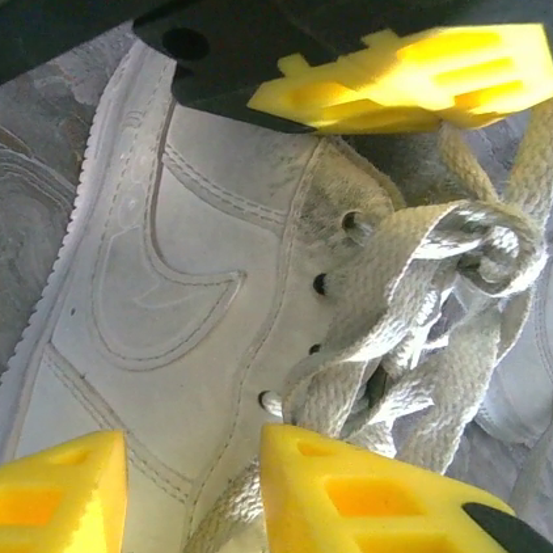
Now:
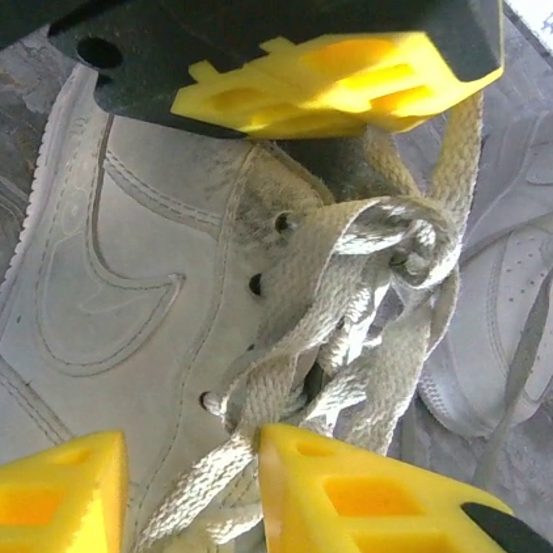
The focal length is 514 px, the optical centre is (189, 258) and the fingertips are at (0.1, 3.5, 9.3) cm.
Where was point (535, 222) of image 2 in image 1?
out of view
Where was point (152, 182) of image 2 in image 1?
[214, 178]
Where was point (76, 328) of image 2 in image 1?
[132, 322]
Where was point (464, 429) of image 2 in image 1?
[505, 435]
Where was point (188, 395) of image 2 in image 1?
[246, 393]
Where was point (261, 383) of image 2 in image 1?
[325, 387]
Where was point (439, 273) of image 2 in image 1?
[521, 283]
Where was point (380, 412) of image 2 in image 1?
[447, 417]
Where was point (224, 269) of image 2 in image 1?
[287, 267]
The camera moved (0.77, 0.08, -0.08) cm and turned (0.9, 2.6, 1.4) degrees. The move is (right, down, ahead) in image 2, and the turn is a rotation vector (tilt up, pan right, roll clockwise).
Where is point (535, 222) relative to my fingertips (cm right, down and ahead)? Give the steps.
Same point in image 1: out of view, so can't triangulate
Estimated depth: about 27.0 cm
Right of the camera: about 18.4 cm
Down from the camera: about -2.0 cm
Offset = (right, down, depth) - fingertips = (18.4, -2.0, 27.0) - (0.1, 3.5, 9.3) = (18.3, -5.5, 17.7) cm
Between the fingers? no
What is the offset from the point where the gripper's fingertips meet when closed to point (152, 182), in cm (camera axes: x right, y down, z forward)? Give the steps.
Same point in image 1: (214, 178)
Lens distortion: small
Corrected for the turn = (214, 178) rotated by (-0.9, -2.6, -1.4) degrees = (189, 186)
Parallax in x = 189 - 152 = 37 px
Pixels from centre = 189 - 189 = 0 px
Depth = (focal length * move right - pixels from centre * move ahead) / parallax = (514 * 0.77 - 0 * (-0.08)) / 37 = (395.78 - 0) / 37 = 395.78 / 37 = 10.7 cm
Right of the camera = (x - centre x) * depth / focal length = (152 - 189) * 10.7 / 514 = -0.8 cm
Down from the camera = (y - centre y) * depth / focal length = (182 - 258) * 10.7 / 514 = -1.6 cm
Offset = (right, down, depth) - fingertips = (-0.8, -1.6, 10.7) - (0.1, 3.5, 9.3) = (-0.9, -5.1, 1.4) cm
Between the fingers? no
